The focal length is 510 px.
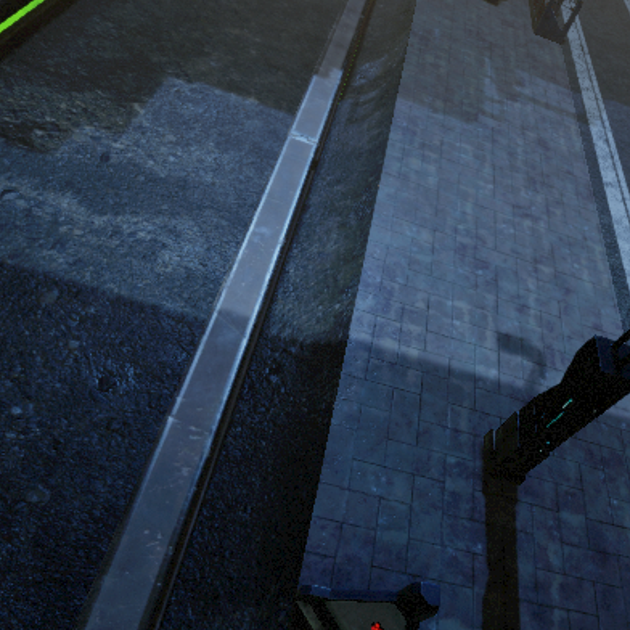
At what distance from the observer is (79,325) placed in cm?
813

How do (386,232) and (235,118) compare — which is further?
(235,118)

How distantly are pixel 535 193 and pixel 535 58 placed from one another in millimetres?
7317

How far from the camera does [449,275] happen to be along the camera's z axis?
8.93 meters

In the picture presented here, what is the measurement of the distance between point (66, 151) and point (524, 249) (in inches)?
347

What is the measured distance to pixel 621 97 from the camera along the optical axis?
629 inches

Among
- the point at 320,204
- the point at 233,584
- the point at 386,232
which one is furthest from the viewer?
the point at 320,204

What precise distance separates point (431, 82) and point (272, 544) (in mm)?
11795

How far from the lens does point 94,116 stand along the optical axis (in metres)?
11.4

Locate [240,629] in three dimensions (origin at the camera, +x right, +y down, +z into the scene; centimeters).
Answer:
(-82, 350, 545)

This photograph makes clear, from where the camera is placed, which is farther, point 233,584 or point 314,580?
point 233,584

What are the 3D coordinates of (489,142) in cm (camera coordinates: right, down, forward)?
(414, -398, 1223)

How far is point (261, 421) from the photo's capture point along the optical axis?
7.44 m

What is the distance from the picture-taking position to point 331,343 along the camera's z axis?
7.93 m

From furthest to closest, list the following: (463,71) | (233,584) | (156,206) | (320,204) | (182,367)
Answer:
1. (463,71)
2. (320,204)
3. (156,206)
4. (182,367)
5. (233,584)

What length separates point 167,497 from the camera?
5.97 m

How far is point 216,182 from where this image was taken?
1089cm

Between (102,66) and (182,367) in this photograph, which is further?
(102,66)

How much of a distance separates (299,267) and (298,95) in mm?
6056

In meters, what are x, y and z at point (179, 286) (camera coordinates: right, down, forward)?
(-2.21, -0.41, 8.98)

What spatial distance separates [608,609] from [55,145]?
11770 mm

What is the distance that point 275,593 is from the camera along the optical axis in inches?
216

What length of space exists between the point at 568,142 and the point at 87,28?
11.8 metres
